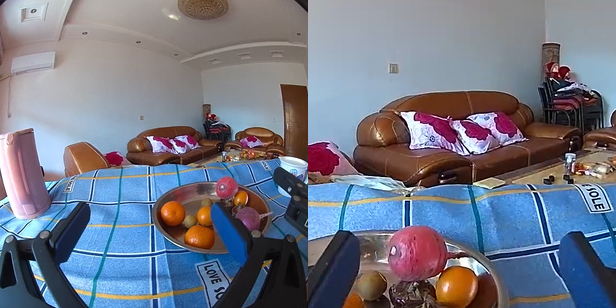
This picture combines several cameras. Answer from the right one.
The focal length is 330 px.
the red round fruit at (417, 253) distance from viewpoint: 0.26 meters
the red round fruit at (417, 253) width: 0.05 meters
